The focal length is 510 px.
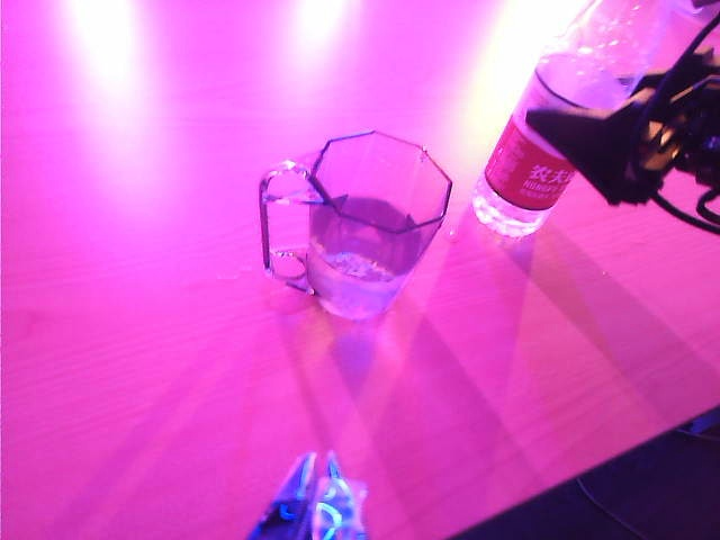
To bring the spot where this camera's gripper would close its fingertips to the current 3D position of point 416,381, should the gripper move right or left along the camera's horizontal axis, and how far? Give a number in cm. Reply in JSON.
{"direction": "right", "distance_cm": 4.0}

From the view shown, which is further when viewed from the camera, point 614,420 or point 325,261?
point 614,420

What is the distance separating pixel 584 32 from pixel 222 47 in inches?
13.91

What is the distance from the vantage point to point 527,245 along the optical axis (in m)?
0.432

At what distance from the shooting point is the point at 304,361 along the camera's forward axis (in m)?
0.324

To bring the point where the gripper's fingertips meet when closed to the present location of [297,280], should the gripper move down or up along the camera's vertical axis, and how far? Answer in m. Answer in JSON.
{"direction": "up", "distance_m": 0.032}

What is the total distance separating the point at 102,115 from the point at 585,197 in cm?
43.5

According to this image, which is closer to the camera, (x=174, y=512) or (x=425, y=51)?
(x=174, y=512)

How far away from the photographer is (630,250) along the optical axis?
45.5cm

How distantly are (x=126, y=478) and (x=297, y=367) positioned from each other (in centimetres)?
10.8

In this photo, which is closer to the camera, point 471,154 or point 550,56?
point 550,56

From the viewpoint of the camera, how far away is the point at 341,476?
287mm

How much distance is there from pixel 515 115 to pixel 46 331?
34.1cm

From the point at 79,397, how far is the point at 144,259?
0.330ft

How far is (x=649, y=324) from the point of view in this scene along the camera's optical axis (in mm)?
404

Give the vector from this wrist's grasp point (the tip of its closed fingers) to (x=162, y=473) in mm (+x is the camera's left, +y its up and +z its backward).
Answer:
(99, -68, -174)

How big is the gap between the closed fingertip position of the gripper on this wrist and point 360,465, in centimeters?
21.0

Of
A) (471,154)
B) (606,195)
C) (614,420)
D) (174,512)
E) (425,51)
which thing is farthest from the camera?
(425,51)

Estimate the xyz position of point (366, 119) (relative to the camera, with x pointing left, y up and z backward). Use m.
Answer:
(0.003, 0.147, -0.494)

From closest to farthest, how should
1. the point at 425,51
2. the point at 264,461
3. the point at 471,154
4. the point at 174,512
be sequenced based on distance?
the point at 174,512 < the point at 264,461 < the point at 471,154 < the point at 425,51

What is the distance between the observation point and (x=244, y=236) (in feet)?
1.233

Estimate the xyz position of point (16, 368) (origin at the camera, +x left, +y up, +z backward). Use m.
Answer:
(0.197, -0.054, -0.286)

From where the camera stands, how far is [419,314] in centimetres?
36.5

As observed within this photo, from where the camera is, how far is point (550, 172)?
14.82 inches

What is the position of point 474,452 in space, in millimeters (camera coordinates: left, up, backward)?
(-63, -110, -311)

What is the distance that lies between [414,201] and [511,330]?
0.414ft

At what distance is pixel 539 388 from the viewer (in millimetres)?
347
